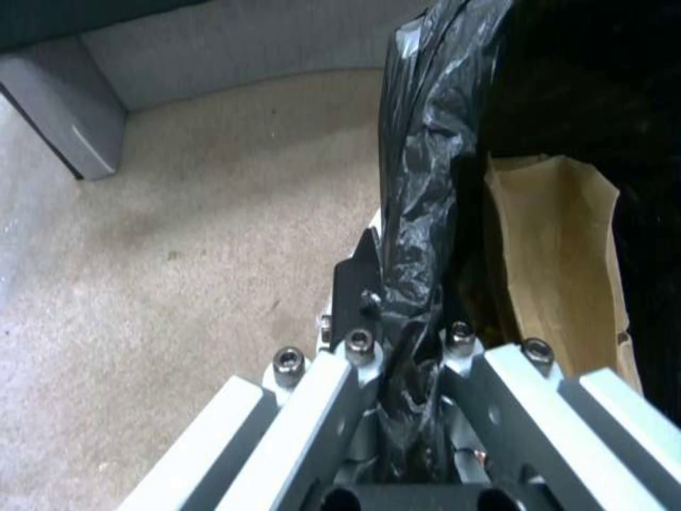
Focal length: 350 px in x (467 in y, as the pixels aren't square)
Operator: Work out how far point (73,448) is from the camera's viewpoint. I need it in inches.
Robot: It's 16.4 in away.
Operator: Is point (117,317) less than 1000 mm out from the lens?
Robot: yes
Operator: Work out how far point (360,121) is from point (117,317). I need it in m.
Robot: About 0.429 m apart.
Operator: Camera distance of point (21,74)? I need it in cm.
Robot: Point (21,74) sits about 43.5 cm away.
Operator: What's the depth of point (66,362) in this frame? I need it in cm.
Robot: Somewhere near 45.8 cm.
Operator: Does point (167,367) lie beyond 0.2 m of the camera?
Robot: yes
